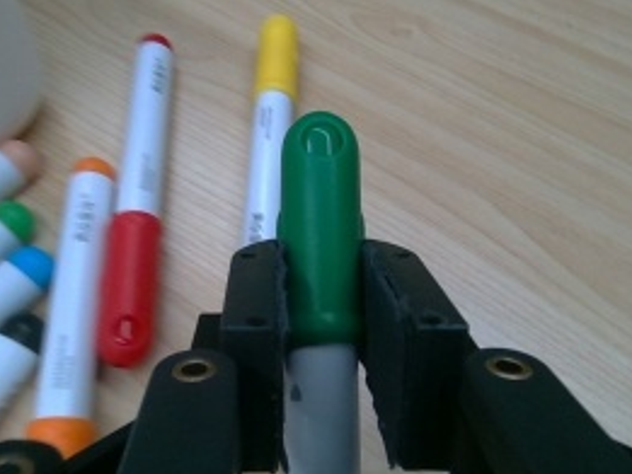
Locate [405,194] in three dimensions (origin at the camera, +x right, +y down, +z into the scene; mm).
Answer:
(31, -15, 190)

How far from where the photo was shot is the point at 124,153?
17.4cm

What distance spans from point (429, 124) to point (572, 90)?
0.07m

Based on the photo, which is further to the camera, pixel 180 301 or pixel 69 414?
pixel 180 301

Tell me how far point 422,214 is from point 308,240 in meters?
0.09

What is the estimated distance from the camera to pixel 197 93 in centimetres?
20.8

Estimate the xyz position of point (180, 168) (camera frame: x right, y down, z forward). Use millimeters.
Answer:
(-49, -25, 188)

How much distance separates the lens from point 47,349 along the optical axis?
13.7 cm

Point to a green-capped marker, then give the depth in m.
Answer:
(320, 221), 0.103 m

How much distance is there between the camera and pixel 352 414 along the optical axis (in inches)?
3.67

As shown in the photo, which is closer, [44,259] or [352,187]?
[352,187]

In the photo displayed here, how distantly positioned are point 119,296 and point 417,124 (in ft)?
0.42

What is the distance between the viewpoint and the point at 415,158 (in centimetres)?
19.8

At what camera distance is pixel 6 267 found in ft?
0.48

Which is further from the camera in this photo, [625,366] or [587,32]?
[587,32]

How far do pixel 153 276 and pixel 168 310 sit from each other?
0.01 meters

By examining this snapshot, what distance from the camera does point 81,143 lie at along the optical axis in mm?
191

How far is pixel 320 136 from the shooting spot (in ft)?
0.37
